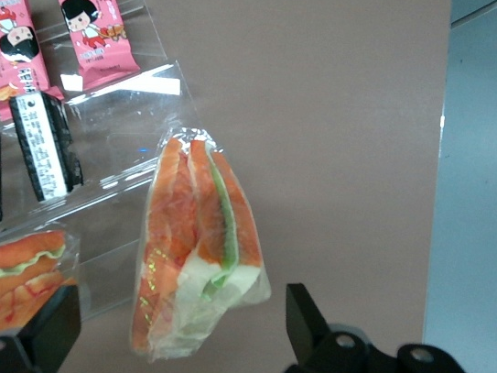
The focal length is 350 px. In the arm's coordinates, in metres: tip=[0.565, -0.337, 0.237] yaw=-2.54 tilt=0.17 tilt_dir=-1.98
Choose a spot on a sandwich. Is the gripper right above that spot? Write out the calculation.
Sandwich: pixel (197, 249)
Going straight down, the gripper lands at: (185, 285)
Error right in the picture ≈ 0.005 m
Error up in the picture ≈ 0.018 m
Picture right, in the arm's axes = (cos(yaw), sin(yaw)) = (cos(-2.54), sin(-2.54)) = (-0.824, -0.566)
Picture up, in the arm's axes = (-sin(yaw), cos(yaw)) = (0.566, -0.824)
Move = error right × picture right + error up × picture up = 0.005 × (-0.824, -0.566) + 0.018 × (0.566, -0.824) = (0.006, -0.018) m
Target = tip + move = (0.565, -0.337) + (0.006, -0.018) = (0.571, -0.355) m
Distance to move = √(0.006² + (-0.018)²) = 0.019 m
Lined up (within 0.02 m)? 0.019 < 0.02, so yes
